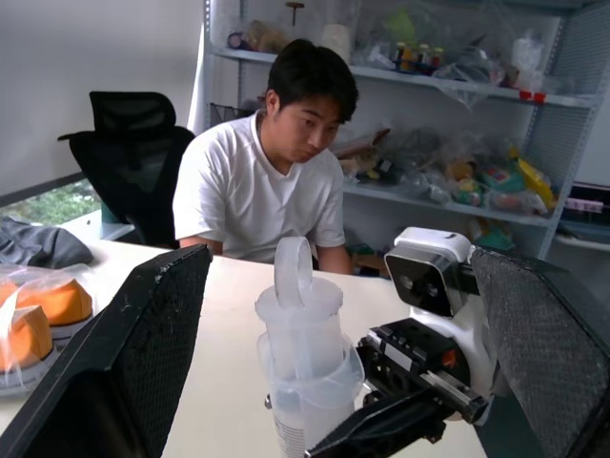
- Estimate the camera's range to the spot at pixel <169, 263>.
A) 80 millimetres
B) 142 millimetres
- A) 80 millimetres
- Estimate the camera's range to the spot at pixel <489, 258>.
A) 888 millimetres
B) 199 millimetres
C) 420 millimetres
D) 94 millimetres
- D) 94 millimetres
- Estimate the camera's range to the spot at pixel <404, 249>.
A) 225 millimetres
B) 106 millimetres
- A) 225 millimetres
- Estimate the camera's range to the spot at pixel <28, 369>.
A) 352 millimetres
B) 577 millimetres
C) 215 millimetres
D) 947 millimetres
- A) 352 millimetres
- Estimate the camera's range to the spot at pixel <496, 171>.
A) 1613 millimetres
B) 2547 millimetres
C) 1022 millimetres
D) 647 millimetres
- A) 1613 millimetres
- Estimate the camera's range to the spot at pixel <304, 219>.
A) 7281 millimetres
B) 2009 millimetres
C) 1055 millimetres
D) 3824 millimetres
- C) 1055 millimetres
